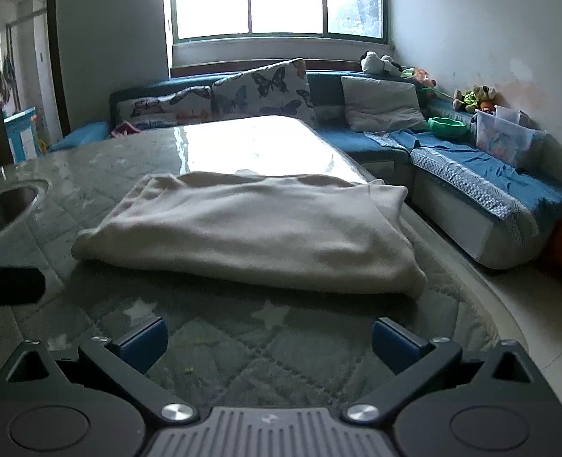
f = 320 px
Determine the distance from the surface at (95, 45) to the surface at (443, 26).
260.0 centimetres
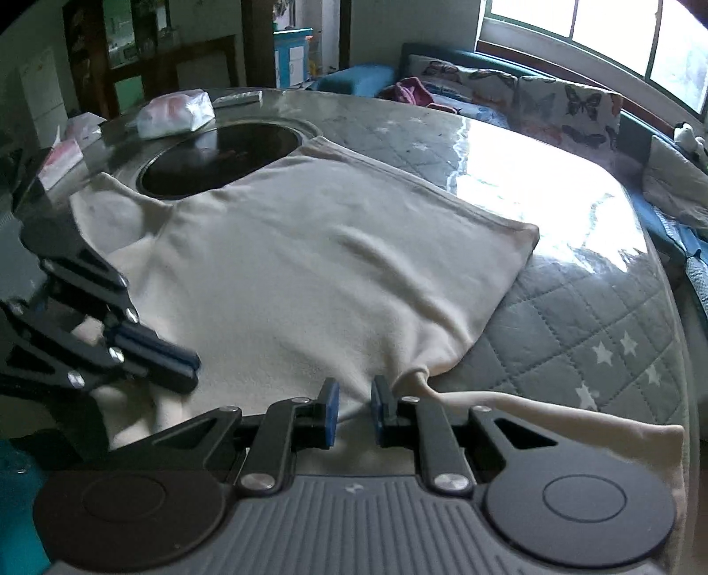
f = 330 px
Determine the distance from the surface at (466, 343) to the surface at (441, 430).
12.5 centimetres
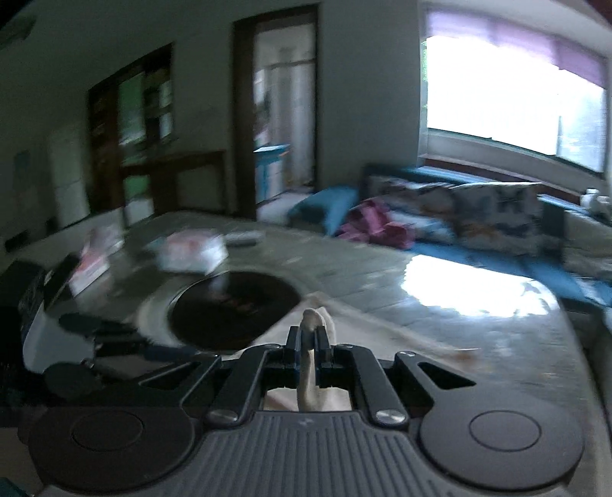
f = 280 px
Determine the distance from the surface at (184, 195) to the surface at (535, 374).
315.4 centimetres
